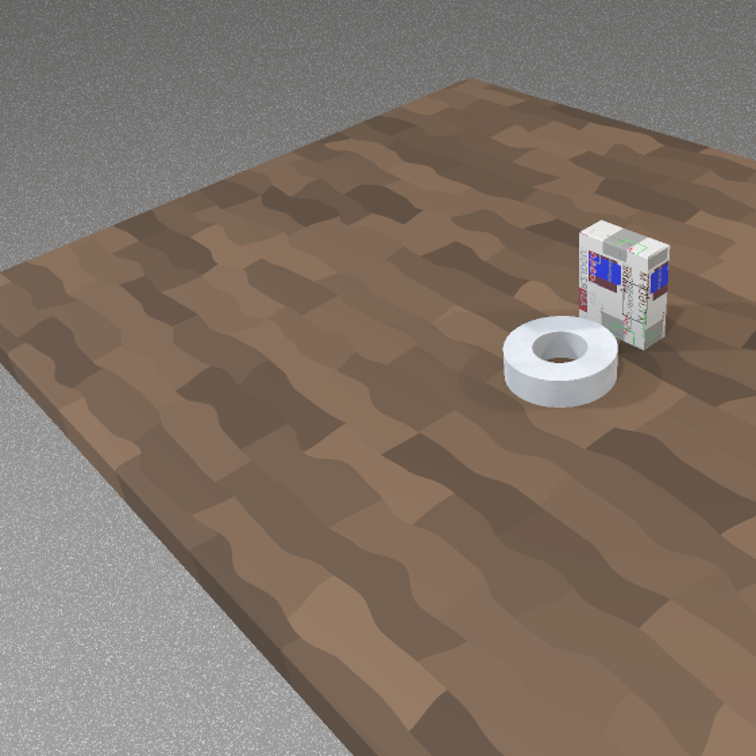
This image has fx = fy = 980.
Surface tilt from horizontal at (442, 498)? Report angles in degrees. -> 0°
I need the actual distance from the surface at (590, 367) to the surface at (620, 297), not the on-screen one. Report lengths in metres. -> 0.06 metres
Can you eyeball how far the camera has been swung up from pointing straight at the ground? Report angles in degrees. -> 54°
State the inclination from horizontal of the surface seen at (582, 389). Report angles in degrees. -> 90°
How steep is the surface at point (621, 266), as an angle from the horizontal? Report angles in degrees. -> 90°
